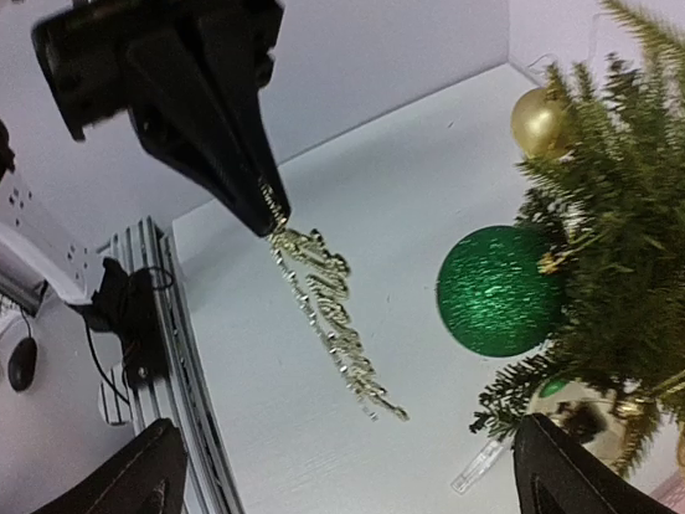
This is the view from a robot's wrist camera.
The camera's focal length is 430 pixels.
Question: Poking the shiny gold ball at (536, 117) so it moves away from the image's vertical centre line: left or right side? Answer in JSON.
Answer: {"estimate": "left"}

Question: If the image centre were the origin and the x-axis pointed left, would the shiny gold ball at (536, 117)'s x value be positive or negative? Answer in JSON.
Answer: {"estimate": "negative"}

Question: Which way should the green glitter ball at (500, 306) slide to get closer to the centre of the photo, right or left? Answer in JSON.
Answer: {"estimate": "left"}

